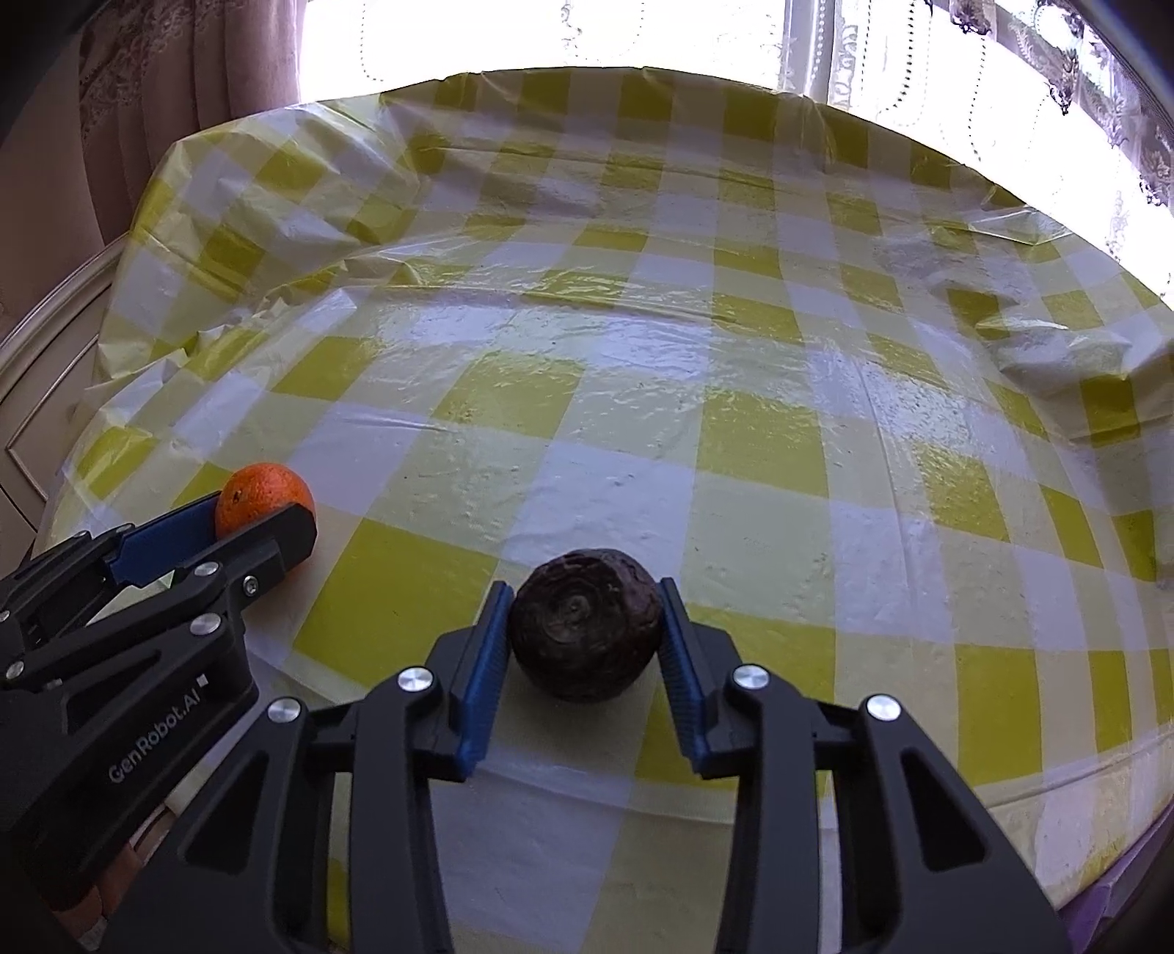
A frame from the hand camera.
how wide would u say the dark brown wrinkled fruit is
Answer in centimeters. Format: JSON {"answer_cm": 3.7}
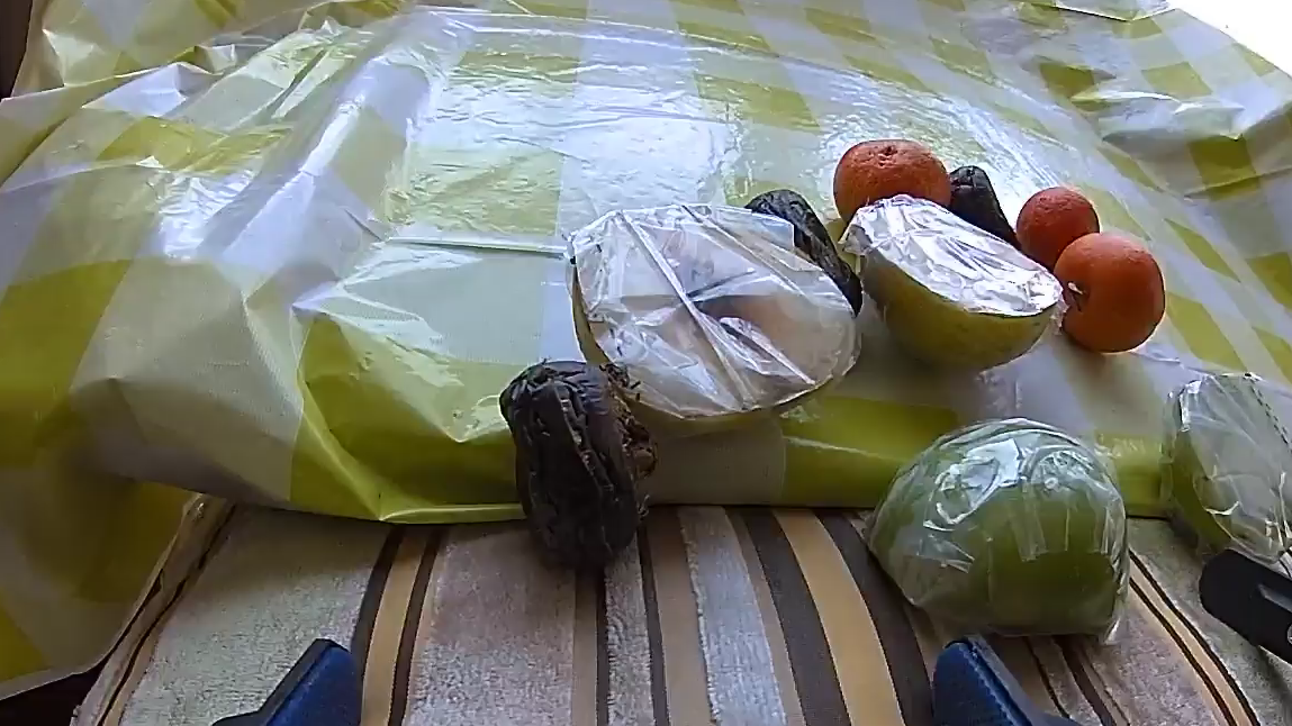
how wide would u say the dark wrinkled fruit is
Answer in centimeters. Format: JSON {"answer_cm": 2.6}
